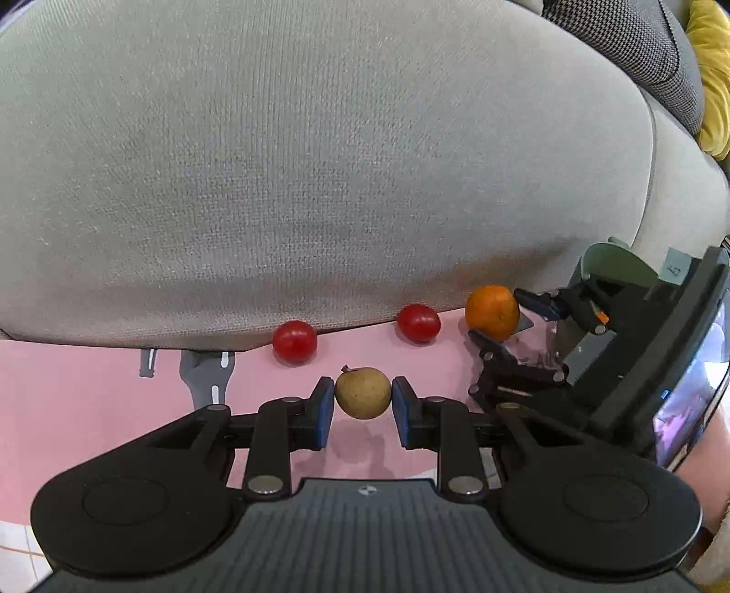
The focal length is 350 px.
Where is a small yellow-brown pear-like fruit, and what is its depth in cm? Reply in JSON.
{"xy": [363, 392], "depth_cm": 14.0}
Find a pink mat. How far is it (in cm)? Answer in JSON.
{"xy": [91, 402], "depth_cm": 16.3}
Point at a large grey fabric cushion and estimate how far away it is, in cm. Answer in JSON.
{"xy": [320, 160], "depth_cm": 18.8}
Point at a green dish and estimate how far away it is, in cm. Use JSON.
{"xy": [616, 262], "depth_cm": 29.1}
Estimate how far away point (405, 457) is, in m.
0.200
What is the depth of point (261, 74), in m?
0.153
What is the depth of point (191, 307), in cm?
20.6
